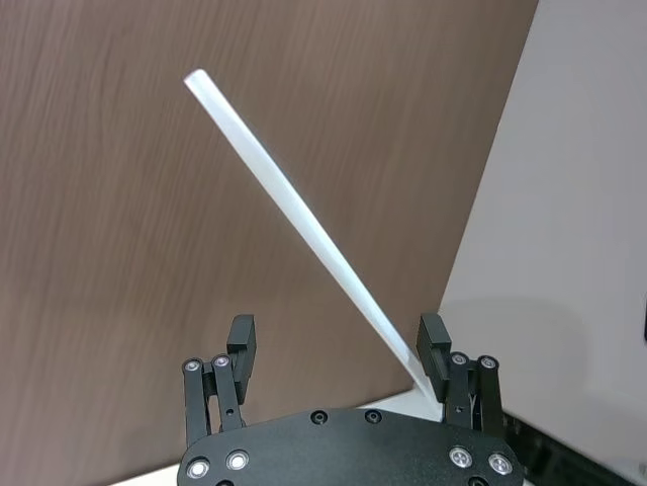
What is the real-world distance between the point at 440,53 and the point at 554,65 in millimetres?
227

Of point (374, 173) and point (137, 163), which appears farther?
point (374, 173)

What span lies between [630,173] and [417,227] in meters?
0.304

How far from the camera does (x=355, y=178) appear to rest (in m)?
0.497

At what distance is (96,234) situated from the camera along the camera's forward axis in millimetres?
301

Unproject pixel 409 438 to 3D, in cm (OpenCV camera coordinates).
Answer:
(2.6, 6.2, 12.2)

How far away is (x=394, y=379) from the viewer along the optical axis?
2.302 feet

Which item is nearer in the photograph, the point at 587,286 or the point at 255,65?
the point at 255,65

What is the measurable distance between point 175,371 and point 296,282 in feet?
0.527

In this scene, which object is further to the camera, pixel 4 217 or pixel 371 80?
pixel 371 80

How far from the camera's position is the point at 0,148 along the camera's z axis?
25.6 centimetres

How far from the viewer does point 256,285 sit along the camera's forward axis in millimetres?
425

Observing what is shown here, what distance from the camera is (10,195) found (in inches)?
10.29

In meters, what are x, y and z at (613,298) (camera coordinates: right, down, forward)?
(0.410, 0.087, 0.561)

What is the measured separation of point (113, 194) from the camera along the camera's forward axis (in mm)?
306

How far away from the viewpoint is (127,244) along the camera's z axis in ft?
1.045

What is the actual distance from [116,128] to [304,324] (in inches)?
12.02
